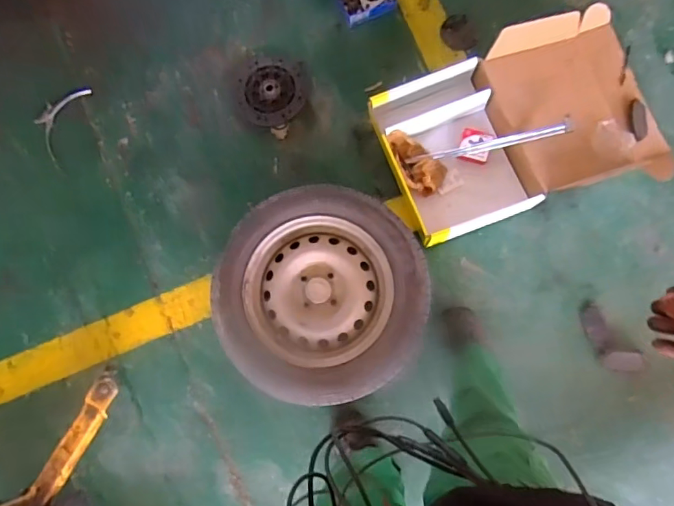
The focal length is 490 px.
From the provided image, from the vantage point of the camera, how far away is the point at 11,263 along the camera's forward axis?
4.867ft

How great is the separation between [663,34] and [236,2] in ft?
4.124

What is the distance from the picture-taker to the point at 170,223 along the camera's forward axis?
4.729ft

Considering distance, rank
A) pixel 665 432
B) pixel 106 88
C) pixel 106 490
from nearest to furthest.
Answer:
pixel 665 432 → pixel 106 490 → pixel 106 88

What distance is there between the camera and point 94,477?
1301mm

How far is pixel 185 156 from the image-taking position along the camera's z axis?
147.2cm

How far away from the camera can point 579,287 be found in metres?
1.318

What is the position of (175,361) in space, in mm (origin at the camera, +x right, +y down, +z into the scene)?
(-447, 300, 1358)

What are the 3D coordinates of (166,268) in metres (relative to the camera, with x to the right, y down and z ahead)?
(-0.497, 0.046, 1.424)

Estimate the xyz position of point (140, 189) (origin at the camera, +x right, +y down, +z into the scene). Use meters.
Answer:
(-0.583, -0.188, 1.456)

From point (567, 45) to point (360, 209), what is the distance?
71.9 cm

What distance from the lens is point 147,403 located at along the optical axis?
132.6cm

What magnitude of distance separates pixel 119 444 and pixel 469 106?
132.9cm

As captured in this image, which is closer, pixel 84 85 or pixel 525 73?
pixel 525 73

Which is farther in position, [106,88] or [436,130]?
[106,88]

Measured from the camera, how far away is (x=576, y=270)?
1.329m

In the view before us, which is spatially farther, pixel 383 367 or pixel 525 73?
pixel 525 73

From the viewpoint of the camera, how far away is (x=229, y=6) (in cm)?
153.9

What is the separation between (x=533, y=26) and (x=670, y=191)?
58.2 cm

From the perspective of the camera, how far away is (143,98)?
1512mm

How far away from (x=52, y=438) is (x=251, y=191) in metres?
0.864

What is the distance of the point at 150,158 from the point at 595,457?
145.3 cm

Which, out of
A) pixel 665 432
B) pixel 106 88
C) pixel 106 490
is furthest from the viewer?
pixel 106 88
